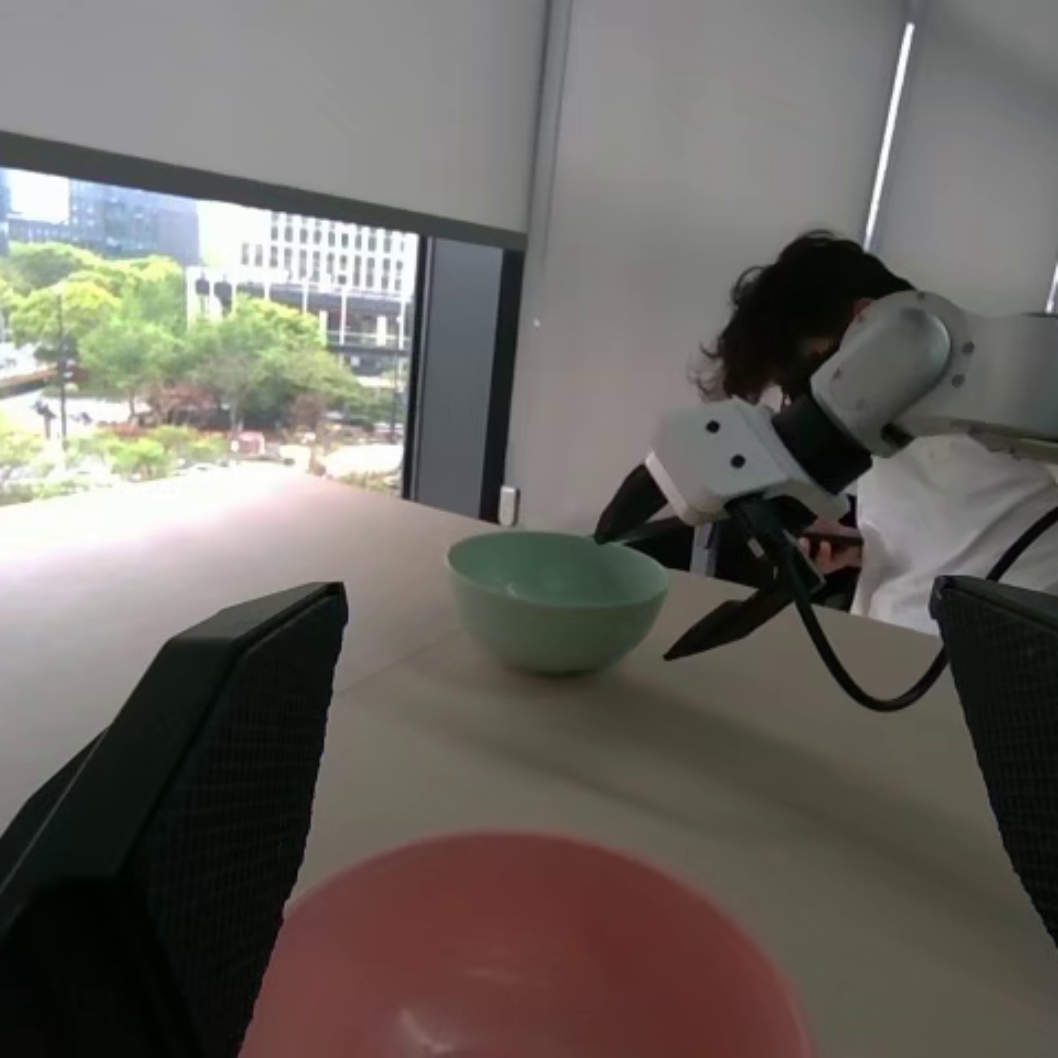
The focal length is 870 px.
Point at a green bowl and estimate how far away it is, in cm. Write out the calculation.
Position in the image: (589, 616)
Edges: (457, 602), (662, 602)
Span in the image = 662 − 457 = 205 px
True span ≈ 11.3 cm
Distance from the camera = focal length × true span ÷ span in the image = 870 × 11.3 ÷ 205 = 48.0 cm
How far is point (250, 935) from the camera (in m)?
0.07
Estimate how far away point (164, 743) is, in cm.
6.4
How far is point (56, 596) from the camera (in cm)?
51.8
